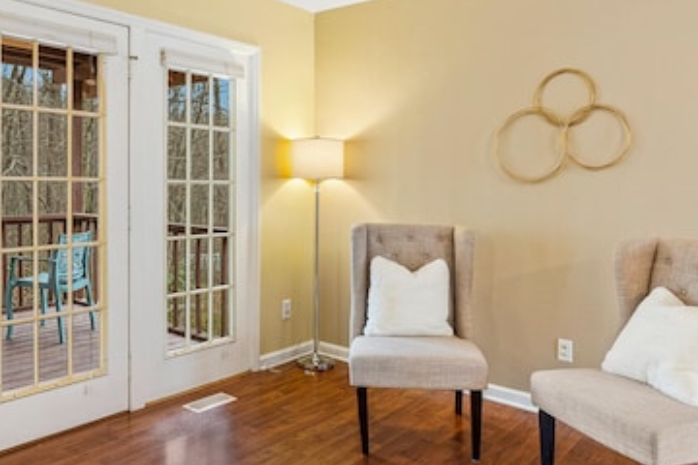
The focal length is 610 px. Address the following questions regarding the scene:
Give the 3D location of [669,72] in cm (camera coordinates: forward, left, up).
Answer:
(297, -153, 78)

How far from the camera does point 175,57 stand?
3276mm

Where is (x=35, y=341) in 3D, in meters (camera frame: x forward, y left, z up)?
(2.84, 1.50, -0.52)

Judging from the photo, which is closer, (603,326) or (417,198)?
(603,326)

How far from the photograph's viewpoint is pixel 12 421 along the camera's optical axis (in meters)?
2.78

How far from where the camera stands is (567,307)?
3.35 m

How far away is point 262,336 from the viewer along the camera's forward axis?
13.2ft

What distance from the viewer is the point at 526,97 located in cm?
339

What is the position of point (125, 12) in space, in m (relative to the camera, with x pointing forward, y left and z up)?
(3.02, 1.19, 1.16)

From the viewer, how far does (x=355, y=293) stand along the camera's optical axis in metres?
3.35

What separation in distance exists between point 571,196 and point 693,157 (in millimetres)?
583

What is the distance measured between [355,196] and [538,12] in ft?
5.27

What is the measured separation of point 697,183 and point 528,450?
1.48 meters

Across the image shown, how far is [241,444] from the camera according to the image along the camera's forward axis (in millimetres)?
2938

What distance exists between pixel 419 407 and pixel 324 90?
2167 millimetres

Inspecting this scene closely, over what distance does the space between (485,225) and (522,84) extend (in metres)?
0.83

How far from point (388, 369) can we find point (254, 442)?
2.43ft

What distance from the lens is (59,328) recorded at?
293 cm

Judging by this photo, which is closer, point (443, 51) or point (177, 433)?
point (177, 433)

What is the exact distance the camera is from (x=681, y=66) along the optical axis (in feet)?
9.63

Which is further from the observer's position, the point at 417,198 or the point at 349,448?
the point at 417,198
